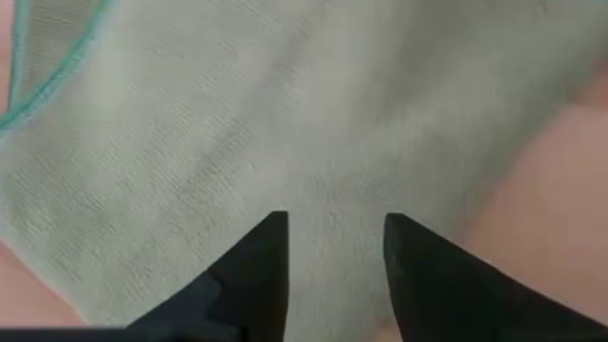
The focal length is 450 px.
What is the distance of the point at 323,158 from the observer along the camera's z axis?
0.172 m

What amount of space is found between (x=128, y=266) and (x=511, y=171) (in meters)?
0.161

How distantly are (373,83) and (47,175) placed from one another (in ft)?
0.484

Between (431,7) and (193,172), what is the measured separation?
0.115 m

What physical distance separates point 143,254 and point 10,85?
4.41 inches

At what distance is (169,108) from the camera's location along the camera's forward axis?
7.70 inches

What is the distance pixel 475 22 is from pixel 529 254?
8.0cm

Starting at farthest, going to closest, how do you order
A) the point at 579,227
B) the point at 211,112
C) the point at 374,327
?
1. the point at 211,112
2. the point at 374,327
3. the point at 579,227

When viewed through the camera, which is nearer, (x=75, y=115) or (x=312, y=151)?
(x=312, y=151)

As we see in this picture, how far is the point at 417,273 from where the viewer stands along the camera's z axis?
85 millimetres

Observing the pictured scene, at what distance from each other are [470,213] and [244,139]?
3.57 inches

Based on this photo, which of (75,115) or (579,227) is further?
(75,115)

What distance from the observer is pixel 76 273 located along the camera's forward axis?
0.210 m

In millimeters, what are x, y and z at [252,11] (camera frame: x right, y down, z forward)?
(-21, -66, 183)

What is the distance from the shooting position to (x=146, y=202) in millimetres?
199

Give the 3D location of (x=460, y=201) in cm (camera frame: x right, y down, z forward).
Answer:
(5.3, 1.0, 15.4)

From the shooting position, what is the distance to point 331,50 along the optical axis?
0.171m

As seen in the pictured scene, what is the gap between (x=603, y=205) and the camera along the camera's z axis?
5.50 inches

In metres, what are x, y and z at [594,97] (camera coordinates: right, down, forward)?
(0.092, -0.023, 0.141)

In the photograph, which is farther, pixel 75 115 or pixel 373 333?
pixel 75 115

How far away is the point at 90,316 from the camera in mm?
206

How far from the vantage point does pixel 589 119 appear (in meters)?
0.141

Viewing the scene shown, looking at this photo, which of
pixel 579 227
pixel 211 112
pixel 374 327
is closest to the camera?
pixel 579 227
